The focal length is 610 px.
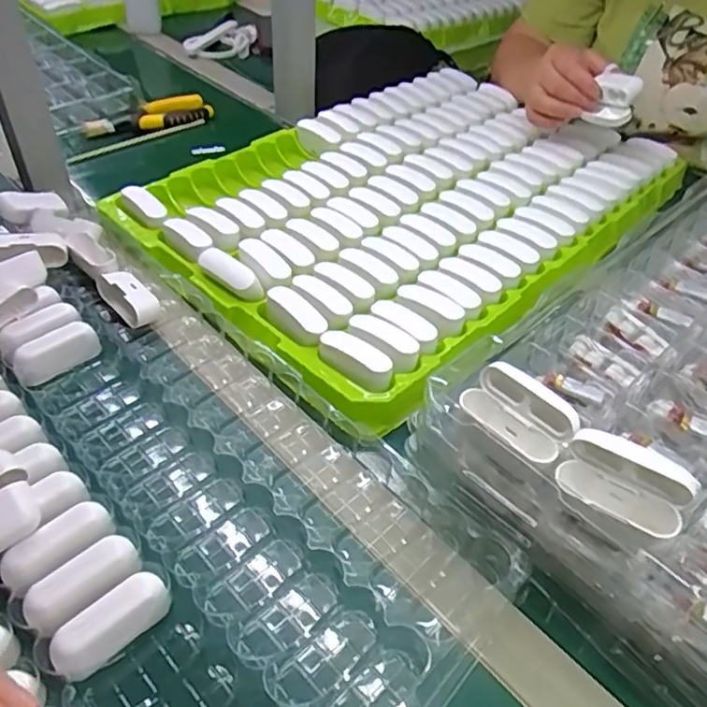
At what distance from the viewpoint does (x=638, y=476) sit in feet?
1.098

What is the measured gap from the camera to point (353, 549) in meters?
0.387

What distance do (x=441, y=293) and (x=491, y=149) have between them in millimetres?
287

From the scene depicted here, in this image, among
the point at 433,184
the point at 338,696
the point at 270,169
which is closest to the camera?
the point at 338,696

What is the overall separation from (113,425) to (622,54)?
752 mm

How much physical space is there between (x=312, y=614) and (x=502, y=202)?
456 millimetres

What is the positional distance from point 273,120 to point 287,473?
0.568 meters

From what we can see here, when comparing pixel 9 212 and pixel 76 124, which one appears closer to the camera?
pixel 9 212

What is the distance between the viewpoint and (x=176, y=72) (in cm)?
101.6

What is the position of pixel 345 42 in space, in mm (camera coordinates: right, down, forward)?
(-11, -438, 859)

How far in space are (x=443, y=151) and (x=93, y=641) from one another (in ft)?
1.974

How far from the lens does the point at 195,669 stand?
1.087ft

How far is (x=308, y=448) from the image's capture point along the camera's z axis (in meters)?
0.439

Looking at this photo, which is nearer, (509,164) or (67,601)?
(67,601)

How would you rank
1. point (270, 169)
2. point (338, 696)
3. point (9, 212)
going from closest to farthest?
point (338, 696), point (9, 212), point (270, 169)

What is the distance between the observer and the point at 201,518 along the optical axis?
39.6 cm

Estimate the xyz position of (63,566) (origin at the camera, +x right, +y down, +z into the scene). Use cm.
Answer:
(-16.3, 12.0, 34.3)

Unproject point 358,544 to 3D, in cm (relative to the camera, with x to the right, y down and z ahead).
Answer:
(0.3, 12.2, 39.0)

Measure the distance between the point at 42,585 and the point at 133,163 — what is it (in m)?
0.637

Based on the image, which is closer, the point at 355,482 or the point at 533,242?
the point at 355,482

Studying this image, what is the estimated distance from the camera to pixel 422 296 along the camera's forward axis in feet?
1.730

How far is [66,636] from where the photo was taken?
12.44 inches

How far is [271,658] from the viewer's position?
0.337 m
